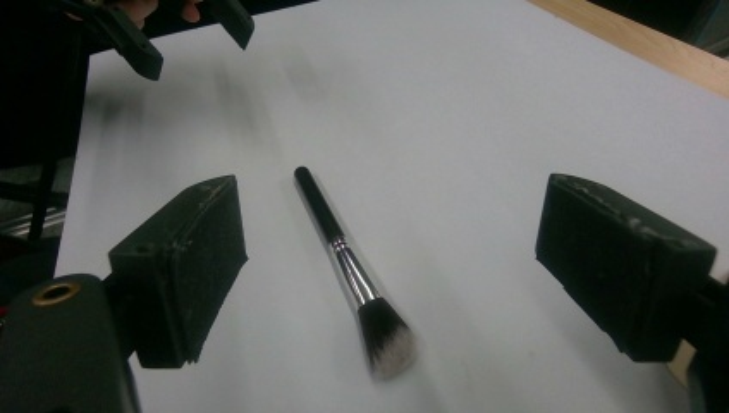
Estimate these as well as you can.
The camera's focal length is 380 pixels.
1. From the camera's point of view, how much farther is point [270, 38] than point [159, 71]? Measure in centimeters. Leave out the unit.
19.9
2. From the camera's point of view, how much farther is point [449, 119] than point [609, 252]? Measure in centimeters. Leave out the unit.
22.9
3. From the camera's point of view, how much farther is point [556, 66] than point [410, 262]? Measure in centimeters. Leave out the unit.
12.5
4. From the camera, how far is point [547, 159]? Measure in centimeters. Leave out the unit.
26.7
